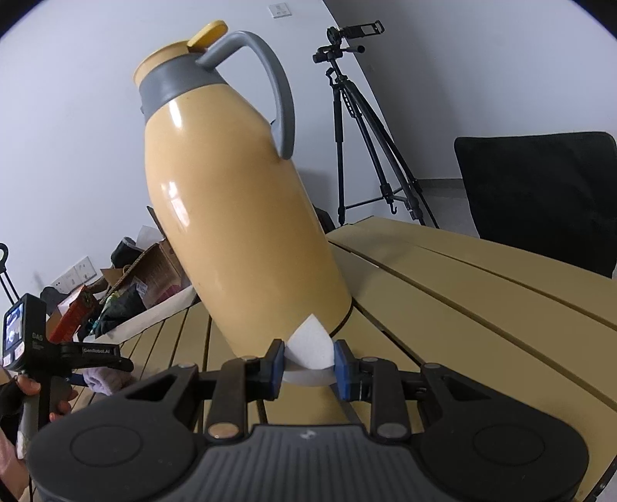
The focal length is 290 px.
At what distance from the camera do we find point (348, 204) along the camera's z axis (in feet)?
3.690

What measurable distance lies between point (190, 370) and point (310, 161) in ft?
3.538

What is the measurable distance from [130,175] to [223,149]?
97.9cm

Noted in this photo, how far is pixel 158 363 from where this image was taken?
34.7 cm

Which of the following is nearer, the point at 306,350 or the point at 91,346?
the point at 306,350

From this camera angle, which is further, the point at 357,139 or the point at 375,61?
the point at 375,61

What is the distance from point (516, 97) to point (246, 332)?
2112 millimetres

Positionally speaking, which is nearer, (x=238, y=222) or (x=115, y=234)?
(x=238, y=222)

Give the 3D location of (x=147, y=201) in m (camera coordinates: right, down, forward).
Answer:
(-0.617, -0.292, 0.934)

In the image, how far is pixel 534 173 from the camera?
12.17 inches

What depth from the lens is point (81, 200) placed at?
0.846 meters

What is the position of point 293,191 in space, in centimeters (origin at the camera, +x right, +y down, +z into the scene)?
(-1.4, -7.2, 23.1)

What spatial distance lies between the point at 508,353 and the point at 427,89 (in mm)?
2383

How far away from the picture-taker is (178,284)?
0.652 meters

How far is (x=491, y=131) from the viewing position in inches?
60.86

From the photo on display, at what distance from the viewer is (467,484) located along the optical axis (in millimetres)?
36

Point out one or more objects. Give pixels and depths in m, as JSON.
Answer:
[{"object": "jug", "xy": [239, 216], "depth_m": 0.208}]

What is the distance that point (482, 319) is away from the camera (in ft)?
0.611
